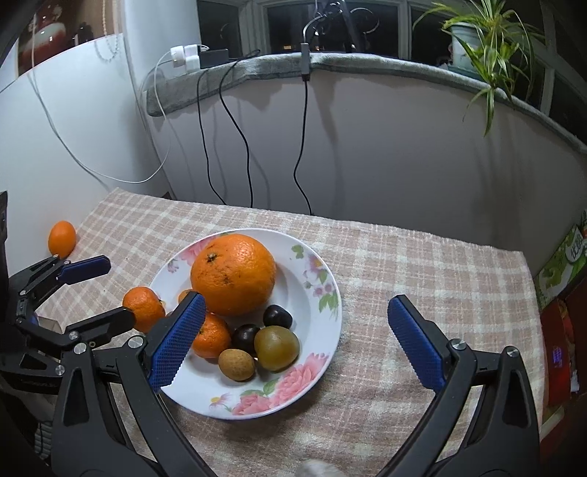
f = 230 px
[request] How far does the camera sit from pixel (460, 222), in inches? Digits only.
[reply] 15.6
[request] Let me know the depth of pixel (247, 318). Give it in inches. Digits only.
[reply] 7.3
[request] How far into the scene is pixel (332, 363), counting from the camera, in inches? Digits only.
[reply] 6.2
[request] What depth does the camera see pixel (187, 190) at, in inches? Digits only.
[reply] 23.3
[request] Which has the larger depth value, pixel (129, 240) or pixel (188, 378)?
[reply] pixel (129, 240)
[request] What depth does the camera see pixel (151, 313) at, in inches? Digits only.
[reply] 5.5
